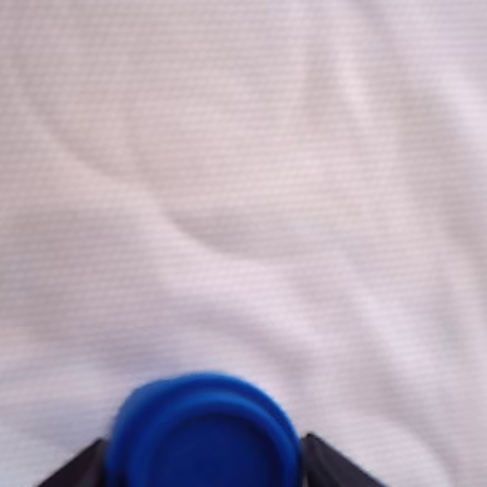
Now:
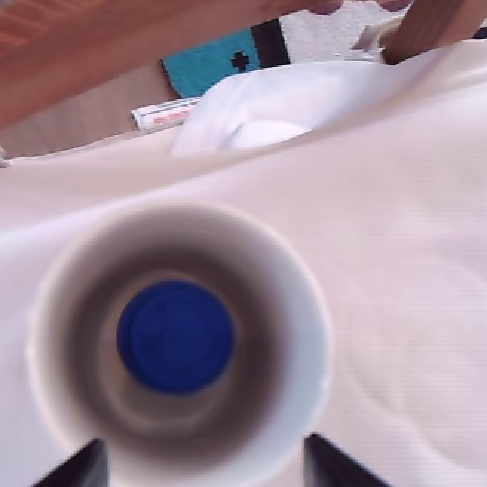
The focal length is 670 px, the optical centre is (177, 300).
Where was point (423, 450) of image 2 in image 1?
[168, 235]
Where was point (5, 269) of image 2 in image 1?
out of view
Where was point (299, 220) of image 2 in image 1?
out of view
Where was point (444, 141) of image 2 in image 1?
out of view
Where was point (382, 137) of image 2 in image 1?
out of view
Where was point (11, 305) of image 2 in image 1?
out of view
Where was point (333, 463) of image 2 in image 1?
on the gripper
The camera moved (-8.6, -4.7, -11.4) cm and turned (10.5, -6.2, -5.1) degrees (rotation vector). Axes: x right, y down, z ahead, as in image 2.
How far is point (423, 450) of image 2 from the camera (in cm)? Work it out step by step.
Same point in image 1: (168, 235)
Lens distortion: small
With the camera's turn undone = (168, 235) rotated by (-10.5, 6.2, 5.1) degrees = (241, 361)
Shift in x = 241 - 423 = -182 px
Pixels from centre = 241 - 177 = 64 px
Depth = (focal length * move right - pixels from centre * move ahead) / shift = (670 * (-8.6) - 64 * (-11.4)) / (-182) = (-5762 - (-729.6)) / (-182) = -5032.4 / (-182) = 27.7 cm
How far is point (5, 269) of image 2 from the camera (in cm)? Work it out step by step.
Same point in image 1: out of view, so can't triangulate
Depth ≈ 26.1 cm
